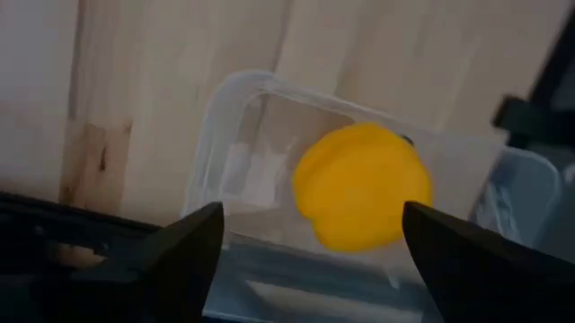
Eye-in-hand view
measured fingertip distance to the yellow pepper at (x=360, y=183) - 3 in
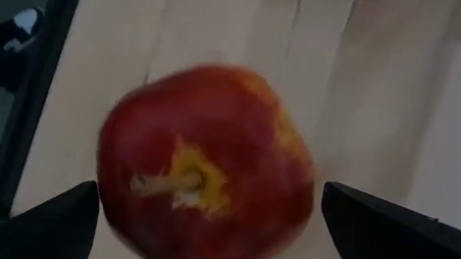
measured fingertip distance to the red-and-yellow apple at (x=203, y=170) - 1 in
